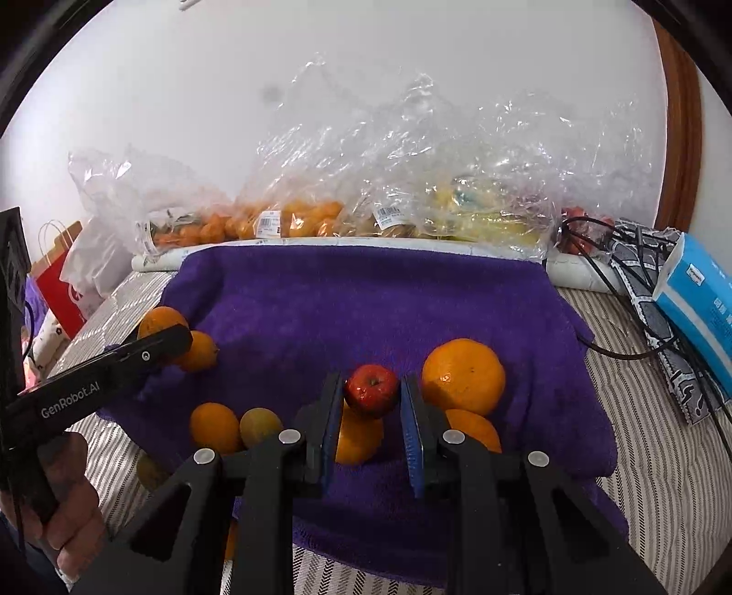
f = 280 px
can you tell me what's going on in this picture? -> a black gripper is holding a small red fruit over a purple cloth with orange and greenish fruits on it, while another gripper arm held by a hand reaches in from the left and bags of fruit sit along the wall.
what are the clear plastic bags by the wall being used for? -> holding fruit
The surface at <269, 198>: less than 200 mm from camera? -> No.
